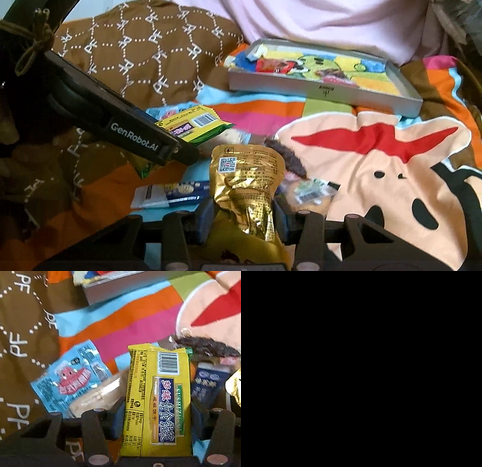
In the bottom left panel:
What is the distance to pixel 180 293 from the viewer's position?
283 mm

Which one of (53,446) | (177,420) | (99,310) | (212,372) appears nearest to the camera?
(53,446)

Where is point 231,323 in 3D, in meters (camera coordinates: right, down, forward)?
(0.162, -0.067, 0.261)

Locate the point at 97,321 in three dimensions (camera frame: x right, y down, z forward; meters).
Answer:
(-0.035, -0.070, 0.296)

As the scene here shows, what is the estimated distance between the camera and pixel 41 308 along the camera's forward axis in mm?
273

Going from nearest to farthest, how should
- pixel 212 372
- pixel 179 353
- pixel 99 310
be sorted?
pixel 179 353, pixel 212 372, pixel 99 310

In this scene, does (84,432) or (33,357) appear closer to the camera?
(84,432)

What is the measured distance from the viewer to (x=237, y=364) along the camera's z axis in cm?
21.5

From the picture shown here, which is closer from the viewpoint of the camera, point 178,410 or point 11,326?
point 178,410

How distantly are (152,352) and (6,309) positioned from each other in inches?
8.33

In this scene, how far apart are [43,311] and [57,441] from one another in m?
0.244

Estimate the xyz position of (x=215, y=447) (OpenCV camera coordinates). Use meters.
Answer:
(0.033, 0.029, 0.063)

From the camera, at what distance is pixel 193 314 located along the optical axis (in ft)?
0.889

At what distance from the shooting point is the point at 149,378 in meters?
0.153

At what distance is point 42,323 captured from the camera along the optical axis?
0.265m

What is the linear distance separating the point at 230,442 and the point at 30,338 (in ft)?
0.823

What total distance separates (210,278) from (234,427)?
305mm

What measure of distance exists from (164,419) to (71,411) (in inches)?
3.98

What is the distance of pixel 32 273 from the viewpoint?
27.8 cm

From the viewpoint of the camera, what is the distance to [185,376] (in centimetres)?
15.1

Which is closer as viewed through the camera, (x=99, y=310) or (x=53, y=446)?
(x=53, y=446)

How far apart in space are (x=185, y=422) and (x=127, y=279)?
0.222 metres

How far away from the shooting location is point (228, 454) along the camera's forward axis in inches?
2.26
